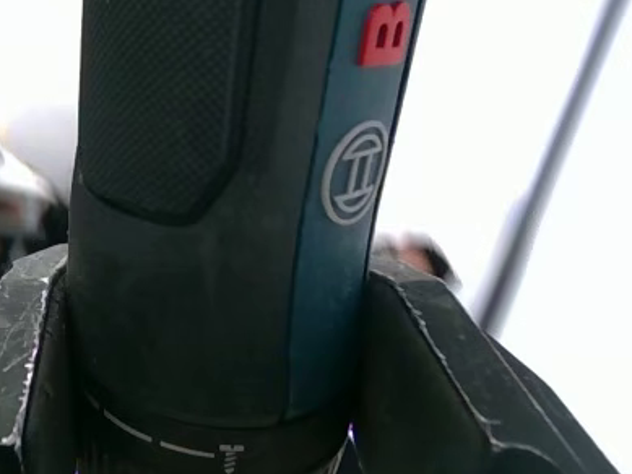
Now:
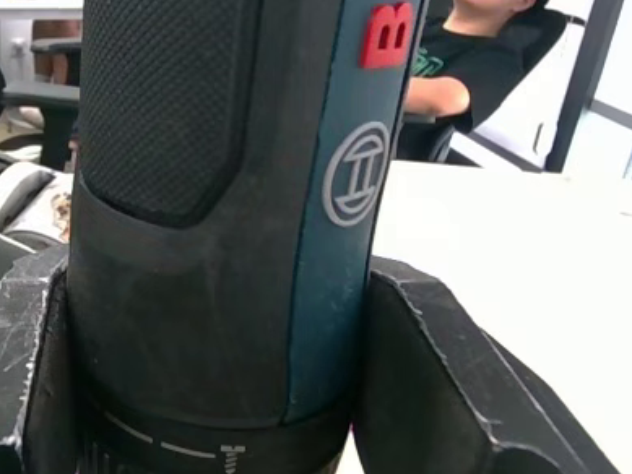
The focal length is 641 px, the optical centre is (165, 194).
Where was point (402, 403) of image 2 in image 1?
on the gripper
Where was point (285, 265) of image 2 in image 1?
on the gripper
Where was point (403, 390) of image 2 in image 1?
on the gripper
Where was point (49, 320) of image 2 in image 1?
on the gripper
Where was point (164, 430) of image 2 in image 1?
on the gripper
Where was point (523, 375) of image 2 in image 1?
on the gripper
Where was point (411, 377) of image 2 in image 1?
on the gripper
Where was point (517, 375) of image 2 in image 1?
on the gripper
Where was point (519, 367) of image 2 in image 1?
on the gripper
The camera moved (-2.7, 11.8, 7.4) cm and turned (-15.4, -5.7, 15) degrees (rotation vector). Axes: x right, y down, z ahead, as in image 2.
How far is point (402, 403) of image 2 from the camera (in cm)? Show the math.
In image 1: it moves with the camera, so can't triangulate
Estimated depth: about 7.1 cm
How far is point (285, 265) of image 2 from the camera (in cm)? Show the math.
In image 1: it moves with the camera, so can't triangulate
Estimated depth: about 6.5 cm
